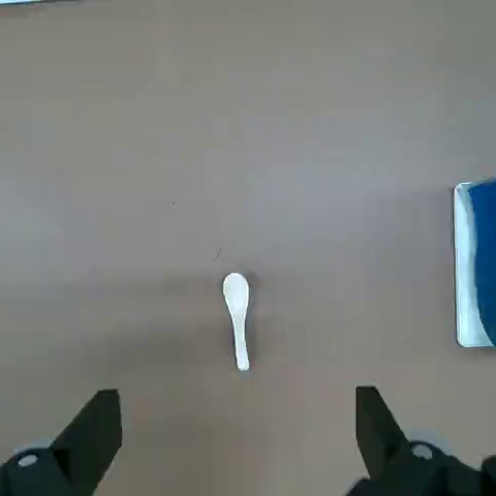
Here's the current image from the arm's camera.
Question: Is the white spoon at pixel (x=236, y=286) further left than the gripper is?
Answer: Yes.

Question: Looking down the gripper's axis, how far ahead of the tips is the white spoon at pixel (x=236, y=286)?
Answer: 414 mm.

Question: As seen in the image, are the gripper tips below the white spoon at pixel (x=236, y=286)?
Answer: Yes.

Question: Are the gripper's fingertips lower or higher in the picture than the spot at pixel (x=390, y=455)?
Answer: Higher.

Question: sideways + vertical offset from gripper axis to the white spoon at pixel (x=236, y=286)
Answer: Left: 33 mm, down: 46 mm.

